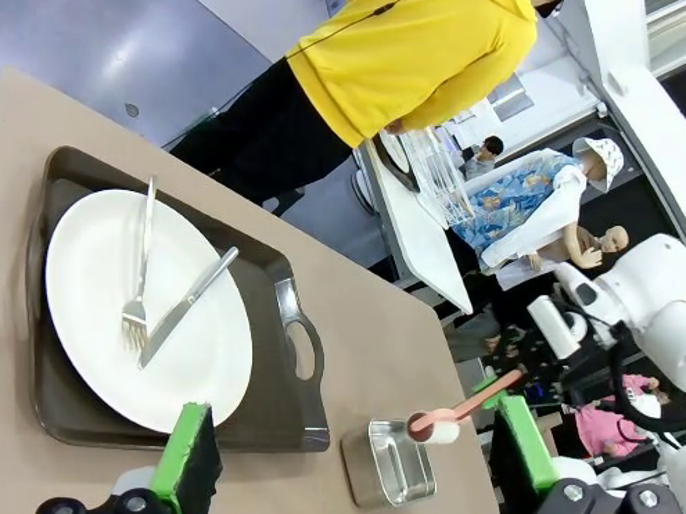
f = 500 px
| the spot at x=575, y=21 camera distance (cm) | 350.1 |
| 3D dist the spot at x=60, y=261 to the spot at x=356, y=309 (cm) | 59.7 |
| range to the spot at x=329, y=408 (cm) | 68.3 |
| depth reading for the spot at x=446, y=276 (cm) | 174.0 |
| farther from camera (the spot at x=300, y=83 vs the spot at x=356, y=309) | spot at x=300, y=83 |
